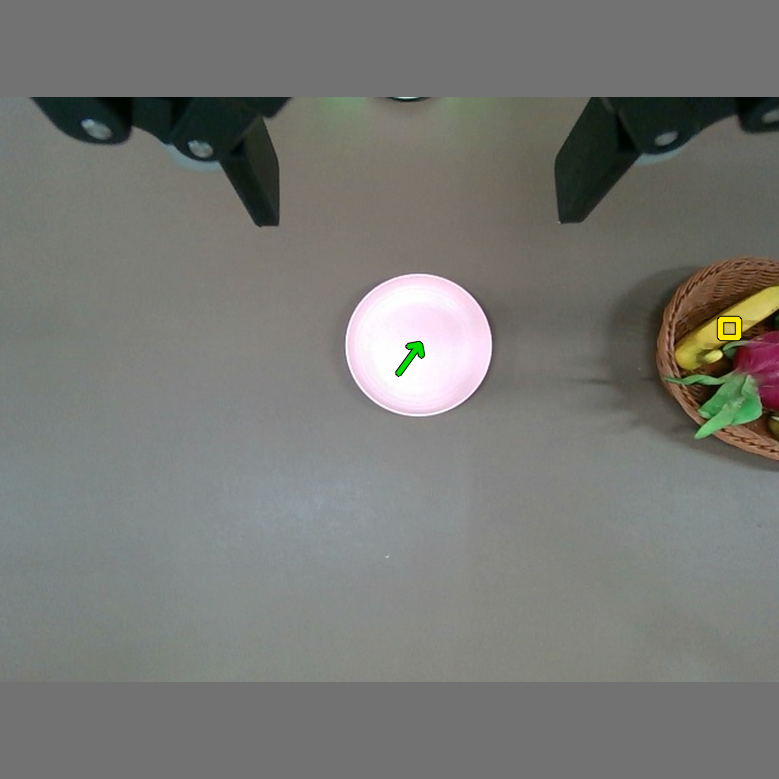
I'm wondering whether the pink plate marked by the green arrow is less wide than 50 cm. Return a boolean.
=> true
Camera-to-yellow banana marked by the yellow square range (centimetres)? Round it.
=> 58 cm.
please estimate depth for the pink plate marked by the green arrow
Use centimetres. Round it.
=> The camera is 65 cm from the pink plate marked by the green arrow.
